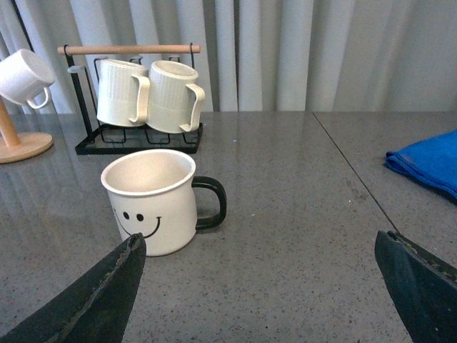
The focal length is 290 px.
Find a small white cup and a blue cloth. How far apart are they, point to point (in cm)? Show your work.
Small white cup: pixel (124, 81), depth ≈ 45.2 cm
Blue cloth: pixel (429, 160), depth ≈ 43.0 cm
Offset in the image plane ≈ 48.9 cm
Depth offset = 45.2 − 43.0 = 2.2 cm
Total distance = √(offset in the image plane² + depth offset²) = √(48.9² + 2.2²) = 48.9 cm
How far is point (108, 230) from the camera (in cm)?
34.3
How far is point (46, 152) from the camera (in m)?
0.544
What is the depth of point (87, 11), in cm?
62.1
